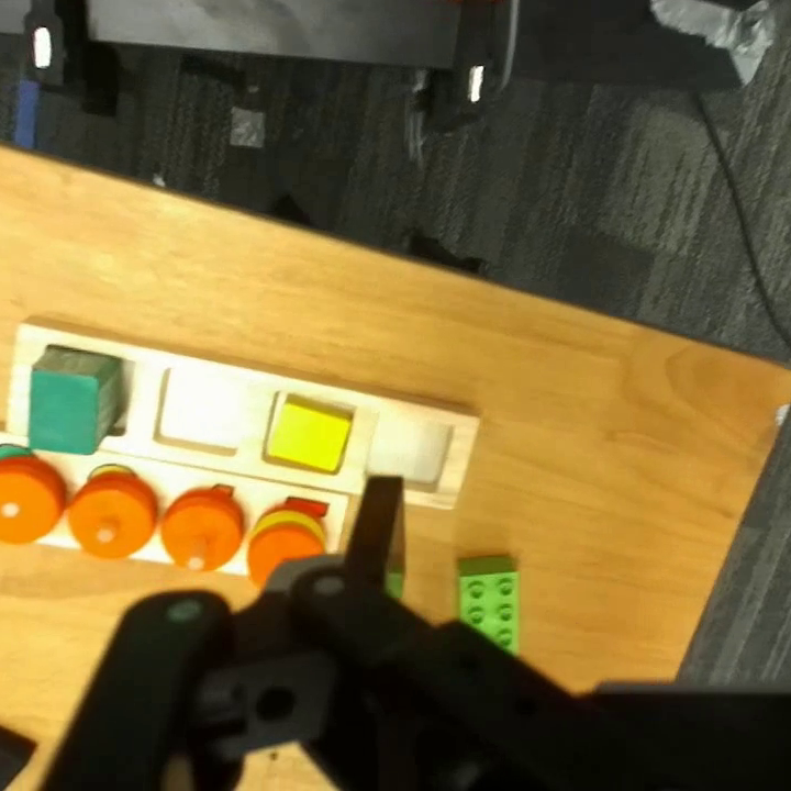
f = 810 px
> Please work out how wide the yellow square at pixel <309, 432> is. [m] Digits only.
0.035
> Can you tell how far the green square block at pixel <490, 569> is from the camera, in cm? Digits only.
42.6
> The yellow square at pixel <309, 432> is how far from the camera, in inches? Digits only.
15.1
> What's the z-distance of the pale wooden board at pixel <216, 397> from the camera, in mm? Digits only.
380
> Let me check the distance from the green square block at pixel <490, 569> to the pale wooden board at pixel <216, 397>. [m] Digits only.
0.165
